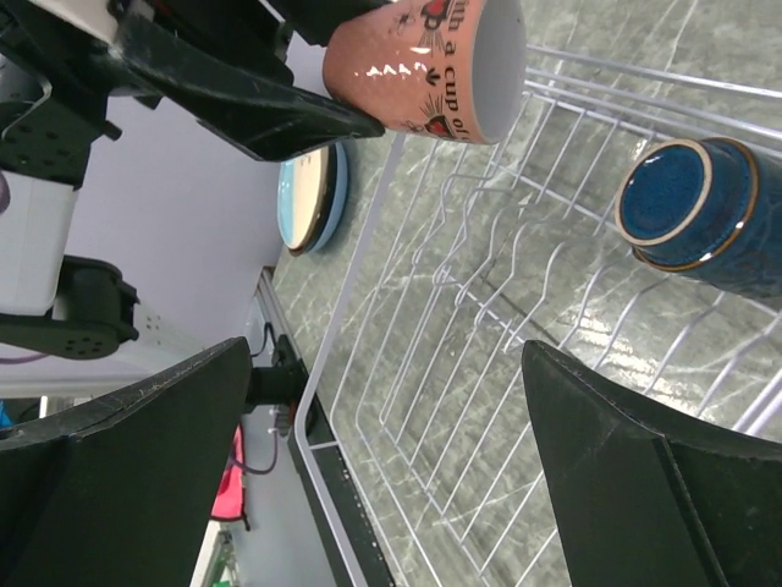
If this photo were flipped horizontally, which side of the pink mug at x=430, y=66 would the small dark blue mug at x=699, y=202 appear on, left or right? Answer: left
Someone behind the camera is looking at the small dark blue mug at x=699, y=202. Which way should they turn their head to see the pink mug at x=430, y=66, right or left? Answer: left
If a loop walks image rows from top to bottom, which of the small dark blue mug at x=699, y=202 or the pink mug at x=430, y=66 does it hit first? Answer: the pink mug
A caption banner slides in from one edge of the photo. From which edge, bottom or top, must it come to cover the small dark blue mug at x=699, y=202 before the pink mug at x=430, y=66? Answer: bottom
